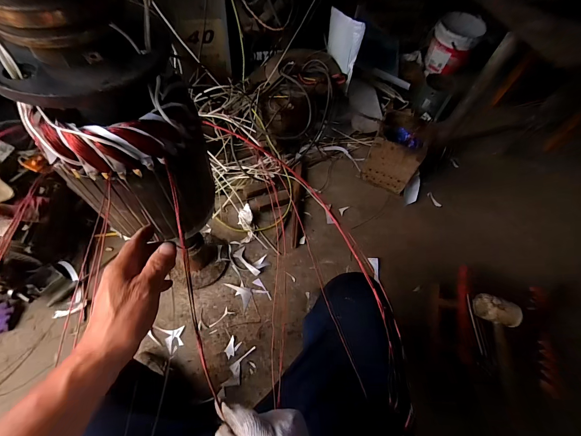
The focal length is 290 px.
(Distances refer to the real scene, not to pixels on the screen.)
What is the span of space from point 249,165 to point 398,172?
0.597 metres

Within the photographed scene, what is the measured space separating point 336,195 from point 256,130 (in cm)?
41.5

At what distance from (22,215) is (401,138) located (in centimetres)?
127.1

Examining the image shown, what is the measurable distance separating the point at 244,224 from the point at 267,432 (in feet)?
2.687

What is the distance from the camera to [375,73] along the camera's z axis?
1.521m

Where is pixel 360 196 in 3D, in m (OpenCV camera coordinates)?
(0.293, -0.092, 1.230)

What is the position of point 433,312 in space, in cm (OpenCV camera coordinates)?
(45.6, 30.1, 92.9)

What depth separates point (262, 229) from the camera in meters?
1.086

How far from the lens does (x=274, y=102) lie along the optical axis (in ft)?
3.795

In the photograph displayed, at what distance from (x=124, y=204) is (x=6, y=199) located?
0.622 m

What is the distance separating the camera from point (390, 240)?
113.8 centimetres

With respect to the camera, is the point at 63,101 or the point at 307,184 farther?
the point at 307,184

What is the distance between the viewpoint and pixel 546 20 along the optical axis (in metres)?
0.762

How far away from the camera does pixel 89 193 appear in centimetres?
43.9

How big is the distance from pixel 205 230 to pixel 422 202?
2.874ft

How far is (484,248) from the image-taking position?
103.0cm

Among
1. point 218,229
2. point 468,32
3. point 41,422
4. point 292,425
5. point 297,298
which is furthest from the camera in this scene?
point 468,32

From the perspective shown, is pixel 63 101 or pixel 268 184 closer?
pixel 63 101

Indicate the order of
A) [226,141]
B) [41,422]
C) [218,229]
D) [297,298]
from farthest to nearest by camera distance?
1. [226,141]
2. [218,229]
3. [297,298]
4. [41,422]

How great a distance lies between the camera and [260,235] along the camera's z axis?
1.076 metres

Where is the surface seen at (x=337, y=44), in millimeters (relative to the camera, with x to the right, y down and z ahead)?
(197, -719, 1214)

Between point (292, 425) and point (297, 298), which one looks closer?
point (292, 425)

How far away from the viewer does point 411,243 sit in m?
1.080
